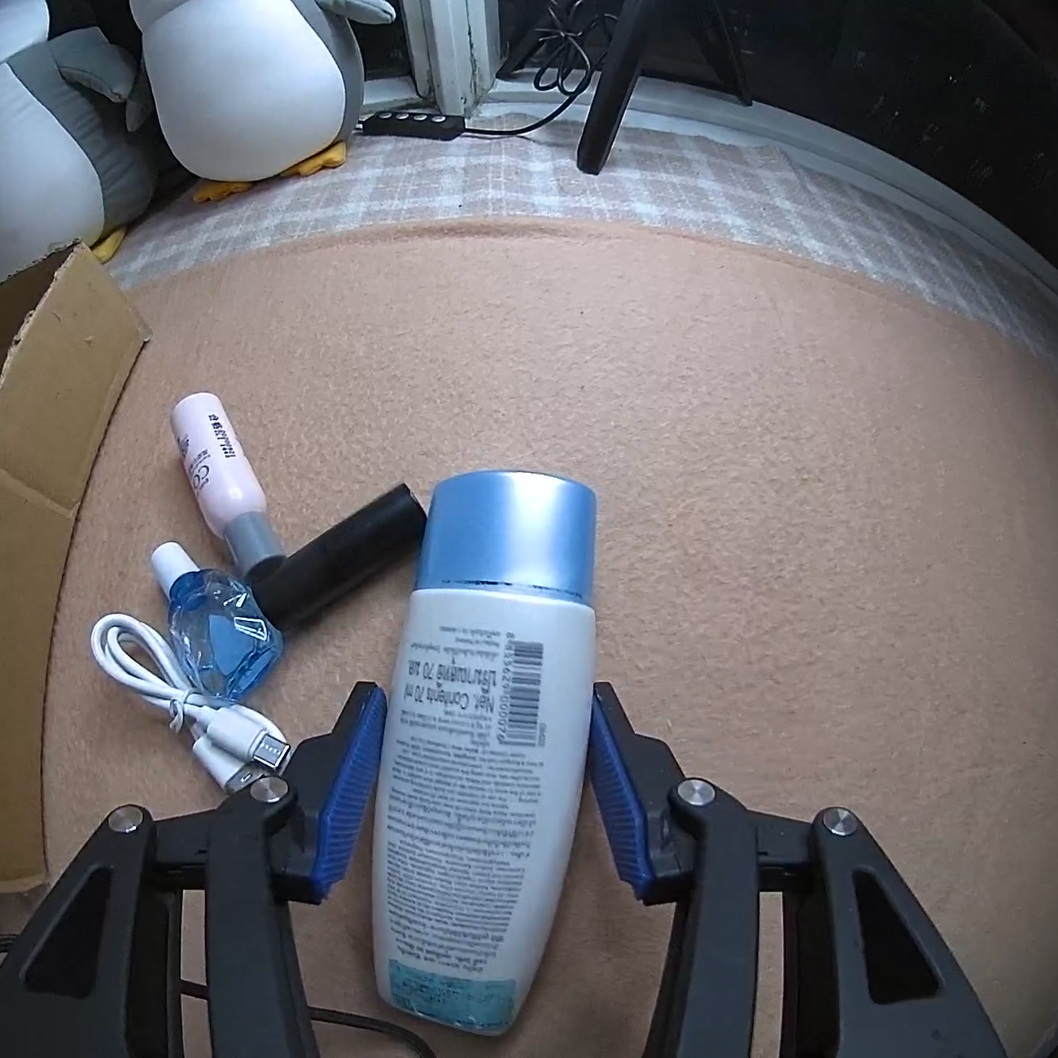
Does the small blue bottle at x=227, y=644 lie within pixel columns 0 to width / 2? yes
Rotate the picture so its right edge becomes the top. Is the blue cap at x=499, y=531 now above or below the small blue bottle at x=227, y=644? above
